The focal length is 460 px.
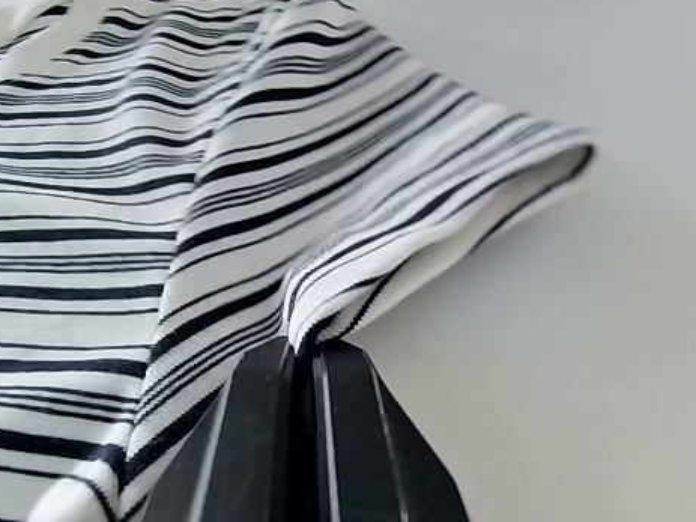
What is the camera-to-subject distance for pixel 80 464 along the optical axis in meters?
0.077

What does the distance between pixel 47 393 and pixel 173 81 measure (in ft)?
0.390

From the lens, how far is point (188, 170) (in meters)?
0.132

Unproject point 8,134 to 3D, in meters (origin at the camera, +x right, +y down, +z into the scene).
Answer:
(-0.111, -0.041, 0.147)

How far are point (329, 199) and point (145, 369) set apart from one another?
63mm

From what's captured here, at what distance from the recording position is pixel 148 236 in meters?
0.116

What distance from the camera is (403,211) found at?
4.50 inches

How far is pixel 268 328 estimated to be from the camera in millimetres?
98

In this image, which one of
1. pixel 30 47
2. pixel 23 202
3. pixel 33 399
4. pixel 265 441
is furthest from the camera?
pixel 30 47

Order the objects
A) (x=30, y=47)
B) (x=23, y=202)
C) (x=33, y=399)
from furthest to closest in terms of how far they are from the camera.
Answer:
(x=30, y=47) → (x=23, y=202) → (x=33, y=399)

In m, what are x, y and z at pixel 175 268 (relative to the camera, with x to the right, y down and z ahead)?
(-0.041, 0.002, 0.107)

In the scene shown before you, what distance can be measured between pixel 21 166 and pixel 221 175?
0.066 m

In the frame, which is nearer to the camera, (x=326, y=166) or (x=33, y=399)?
(x=33, y=399)

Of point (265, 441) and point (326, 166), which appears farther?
point (326, 166)

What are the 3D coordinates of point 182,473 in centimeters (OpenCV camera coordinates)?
(-2.3, 2.9, 5.8)

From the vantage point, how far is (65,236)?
0.386ft

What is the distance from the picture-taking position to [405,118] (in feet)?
0.472

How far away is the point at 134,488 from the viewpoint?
0.075m

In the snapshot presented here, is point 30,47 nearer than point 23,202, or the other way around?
point 23,202

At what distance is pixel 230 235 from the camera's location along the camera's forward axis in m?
0.114

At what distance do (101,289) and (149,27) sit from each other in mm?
122

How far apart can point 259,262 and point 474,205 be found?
0.171 ft

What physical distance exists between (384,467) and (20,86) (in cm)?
18.2
